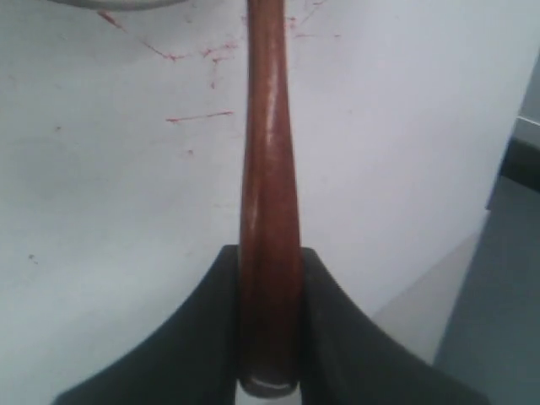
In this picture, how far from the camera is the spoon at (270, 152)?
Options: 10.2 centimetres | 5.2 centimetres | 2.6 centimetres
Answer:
10.2 centimetres
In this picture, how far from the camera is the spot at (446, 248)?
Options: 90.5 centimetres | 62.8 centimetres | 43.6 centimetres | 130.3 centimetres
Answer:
62.8 centimetres
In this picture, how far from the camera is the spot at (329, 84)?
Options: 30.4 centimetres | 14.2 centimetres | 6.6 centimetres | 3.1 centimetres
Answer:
30.4 centimetres
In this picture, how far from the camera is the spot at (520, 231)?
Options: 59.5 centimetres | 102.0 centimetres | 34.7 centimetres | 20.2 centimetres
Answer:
102.0 centimetres
